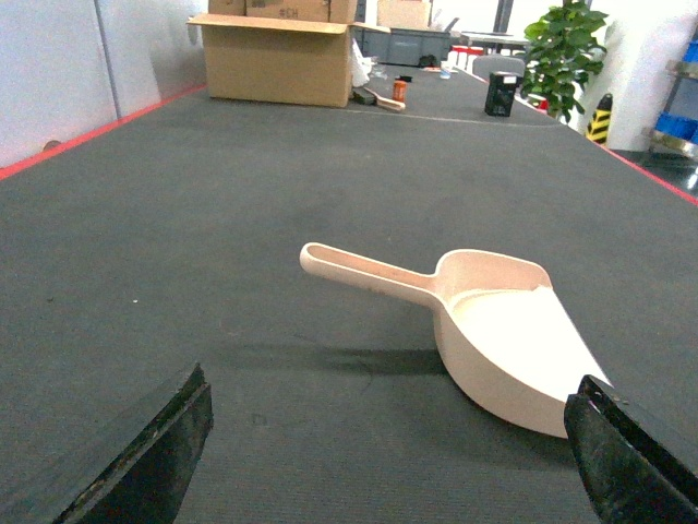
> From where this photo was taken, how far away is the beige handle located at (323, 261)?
~367 mm
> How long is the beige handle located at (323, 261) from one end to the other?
~118 mm
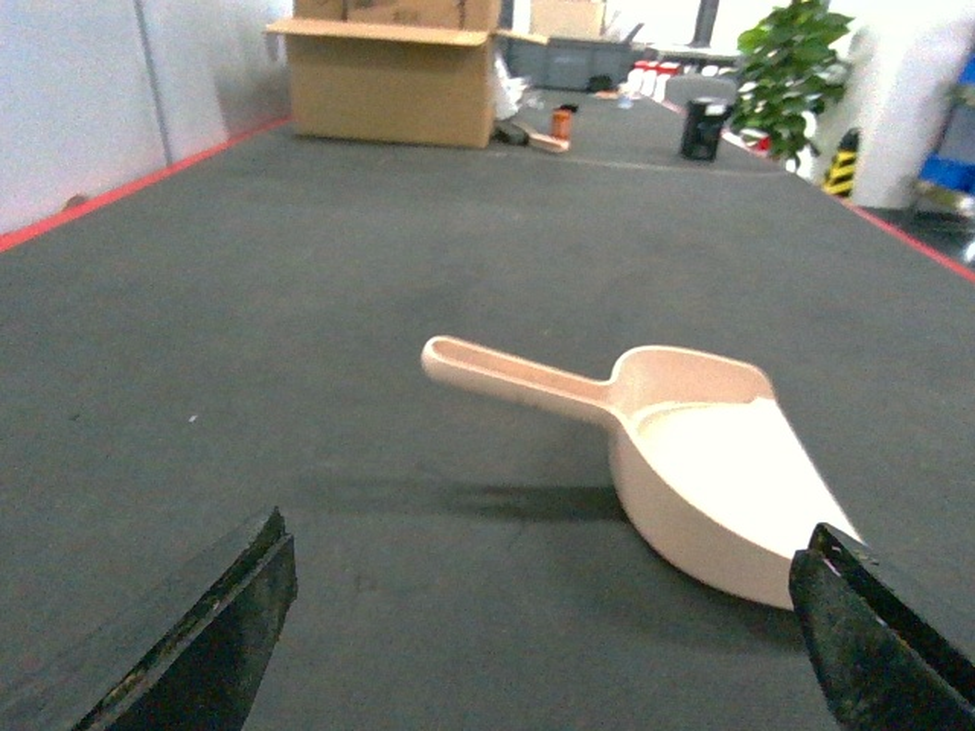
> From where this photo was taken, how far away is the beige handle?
~375 mm
